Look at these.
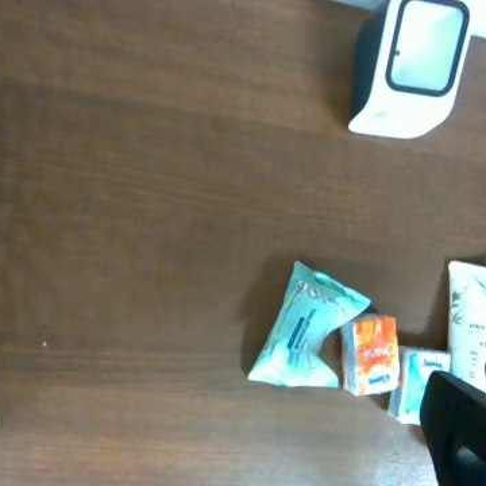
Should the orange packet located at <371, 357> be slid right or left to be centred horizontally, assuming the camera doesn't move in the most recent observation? Left
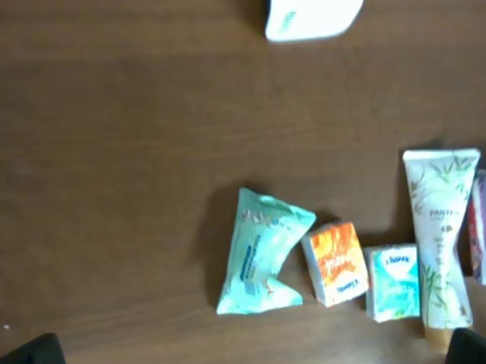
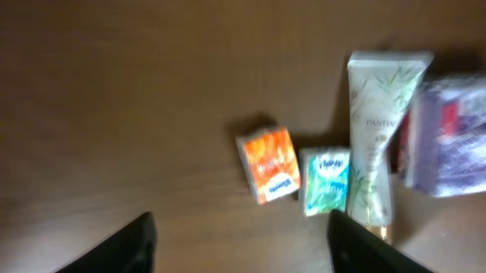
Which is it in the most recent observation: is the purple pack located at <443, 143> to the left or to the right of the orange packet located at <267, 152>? Right
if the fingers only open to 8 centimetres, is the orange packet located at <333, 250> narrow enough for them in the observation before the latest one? Yes
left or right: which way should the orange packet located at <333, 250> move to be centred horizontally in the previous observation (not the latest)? Left
